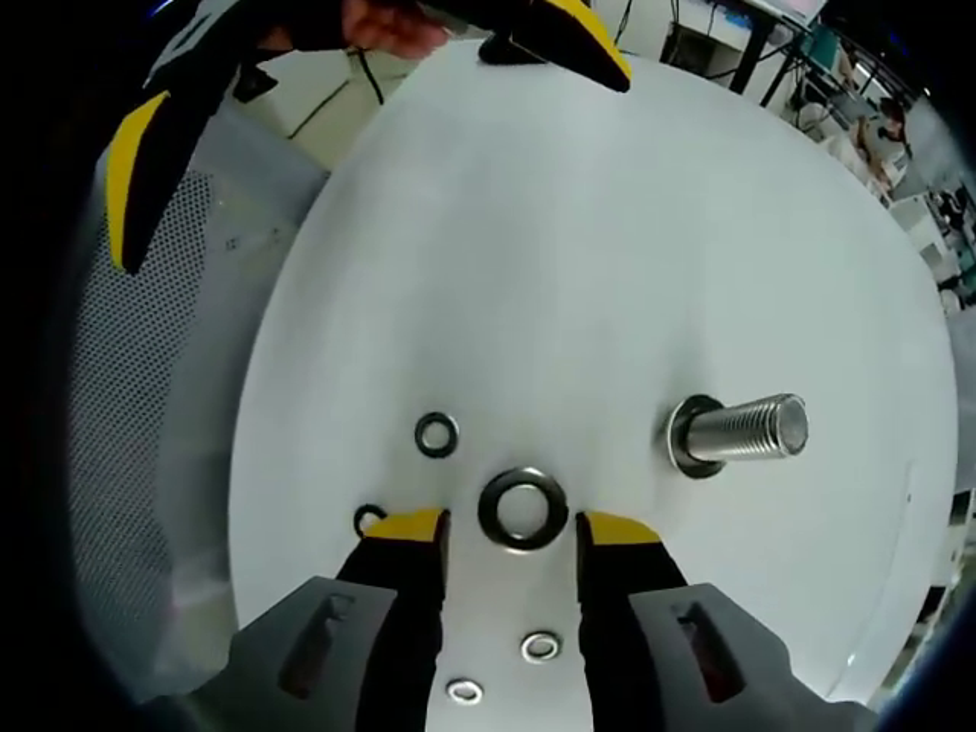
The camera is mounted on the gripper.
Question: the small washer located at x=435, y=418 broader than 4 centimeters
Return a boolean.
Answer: false

